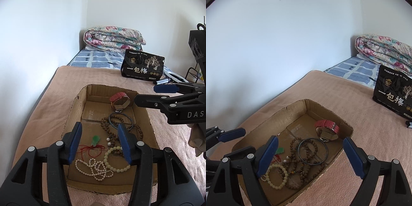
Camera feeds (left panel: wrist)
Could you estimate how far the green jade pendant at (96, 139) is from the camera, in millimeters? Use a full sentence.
Measured from the camera, the green jade pendant at (96, 139) is 215 millimeters away.
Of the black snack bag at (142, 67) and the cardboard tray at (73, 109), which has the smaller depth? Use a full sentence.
Depth-wise, of the black snack bag at (142, 67) and the cardboard tray at (73, 109), the nearer is the cardboard tray.
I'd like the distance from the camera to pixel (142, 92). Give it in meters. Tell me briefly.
The distance between the lens and pixel (142, 92) is 0.401 meters.
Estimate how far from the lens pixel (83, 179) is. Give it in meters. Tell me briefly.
Pixel (83, 179) has a depth from the camera of 0.143 meters.
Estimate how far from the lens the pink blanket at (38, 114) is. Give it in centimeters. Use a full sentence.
In camera coordinates, the pink blanket at (38, 114) has a depth of 25.0 centimeters.
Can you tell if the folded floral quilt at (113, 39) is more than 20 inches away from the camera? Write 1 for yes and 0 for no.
1
